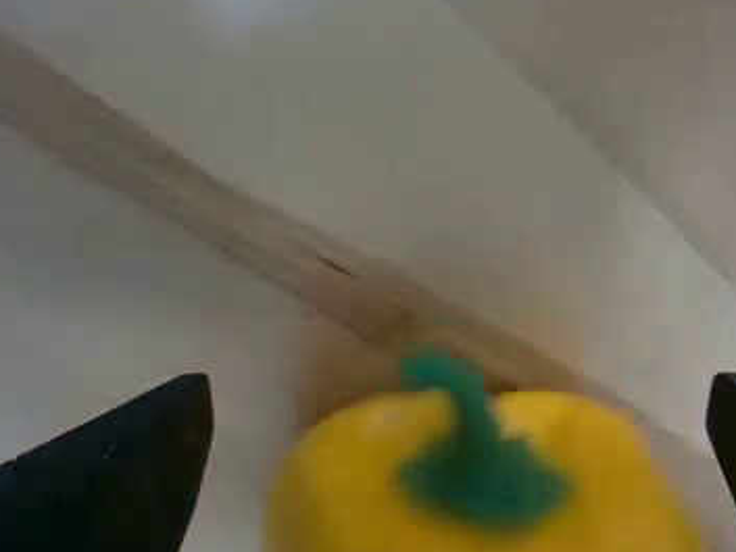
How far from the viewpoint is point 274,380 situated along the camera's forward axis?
14.4cm

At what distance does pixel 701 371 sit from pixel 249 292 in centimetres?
10.0

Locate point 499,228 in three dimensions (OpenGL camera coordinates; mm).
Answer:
(25, 9, -125)

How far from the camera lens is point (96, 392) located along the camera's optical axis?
144 millimetres

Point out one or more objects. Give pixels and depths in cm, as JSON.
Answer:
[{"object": "pepper", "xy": [495, 519], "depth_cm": 12.1}]

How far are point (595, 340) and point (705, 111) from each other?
0.167ft

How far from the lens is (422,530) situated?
120 mm

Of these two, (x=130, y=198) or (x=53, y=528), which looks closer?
(x=53, y=528)

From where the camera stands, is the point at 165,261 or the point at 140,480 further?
the point at 165,261

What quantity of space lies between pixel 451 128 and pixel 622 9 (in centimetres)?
3.2

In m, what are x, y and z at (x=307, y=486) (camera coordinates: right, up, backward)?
(-0.011, -0.041, -0.130)

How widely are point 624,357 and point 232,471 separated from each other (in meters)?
0.093

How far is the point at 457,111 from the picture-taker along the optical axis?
11.4 centimetres

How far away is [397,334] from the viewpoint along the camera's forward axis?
13.8 centimetres

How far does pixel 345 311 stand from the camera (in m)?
0.135

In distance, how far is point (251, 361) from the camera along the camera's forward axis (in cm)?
14.1

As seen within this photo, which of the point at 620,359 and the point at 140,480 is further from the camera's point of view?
the point at 620,359

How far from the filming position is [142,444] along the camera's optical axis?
8.5 cm
